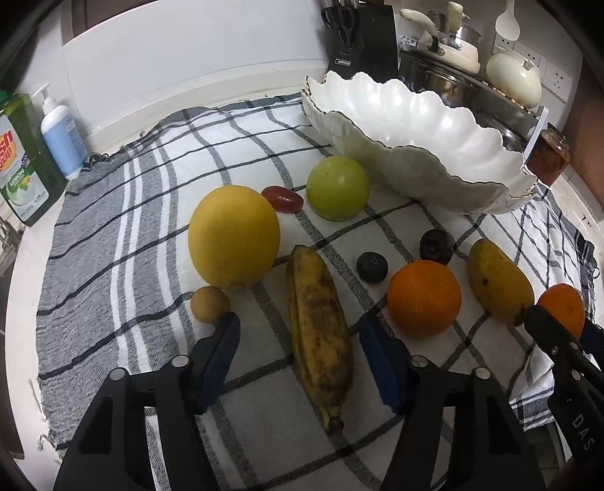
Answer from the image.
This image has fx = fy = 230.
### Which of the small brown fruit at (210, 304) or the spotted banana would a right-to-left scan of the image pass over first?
the spotted banana

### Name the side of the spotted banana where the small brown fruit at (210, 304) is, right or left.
left

